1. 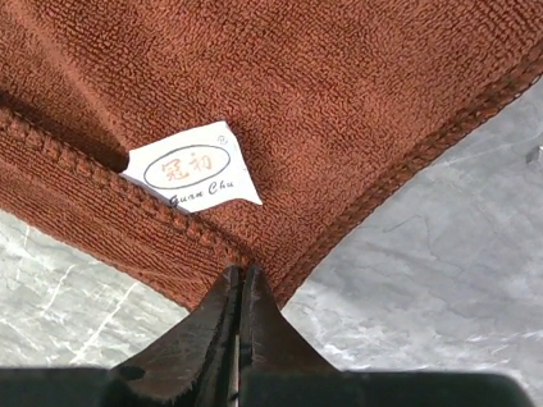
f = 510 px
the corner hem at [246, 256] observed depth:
15.9 centimeters
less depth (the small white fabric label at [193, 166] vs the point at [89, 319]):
the small white fabric label at [193, 166]
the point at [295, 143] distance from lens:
13.5 centimeters
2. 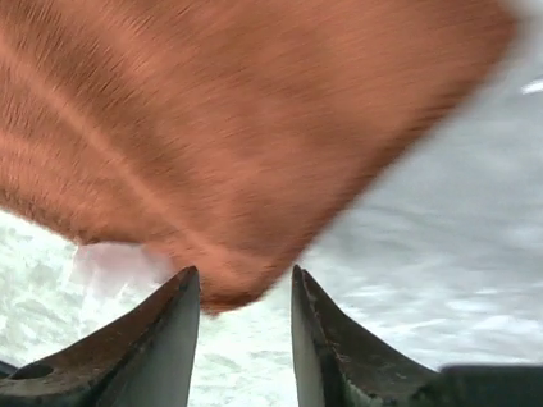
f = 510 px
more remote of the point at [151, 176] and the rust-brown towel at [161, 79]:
the point at [151, 176]
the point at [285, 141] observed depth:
14.2 centimeters
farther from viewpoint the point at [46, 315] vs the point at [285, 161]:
the point at [46, 315]
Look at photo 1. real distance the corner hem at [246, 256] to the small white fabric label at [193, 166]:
3.5 centimeters
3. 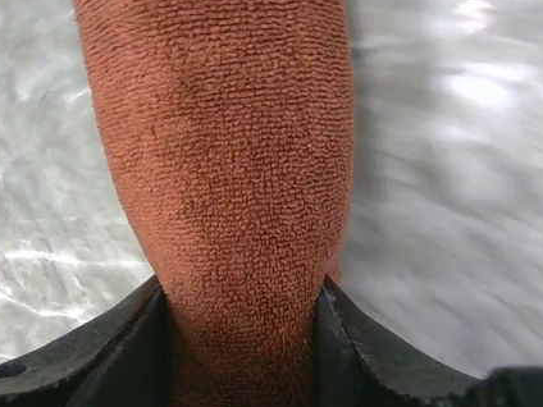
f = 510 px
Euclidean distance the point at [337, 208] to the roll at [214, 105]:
3.9 centimeters
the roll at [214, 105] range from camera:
10.7 centimeters
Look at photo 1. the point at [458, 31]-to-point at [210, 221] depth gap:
4.0 centimeters
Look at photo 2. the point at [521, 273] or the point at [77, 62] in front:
the point at [77, 62]
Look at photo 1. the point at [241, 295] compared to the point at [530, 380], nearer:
the point at [241, 295]
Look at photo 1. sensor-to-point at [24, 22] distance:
12.6 centimeters
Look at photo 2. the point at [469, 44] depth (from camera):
11.6 centimeters
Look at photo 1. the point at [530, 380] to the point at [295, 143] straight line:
13.4 centimeters
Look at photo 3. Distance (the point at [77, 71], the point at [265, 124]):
11.4 centimeters
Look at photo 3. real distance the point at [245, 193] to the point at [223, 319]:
2.9 centimeters
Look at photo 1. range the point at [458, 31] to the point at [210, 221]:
8.5 centimeters
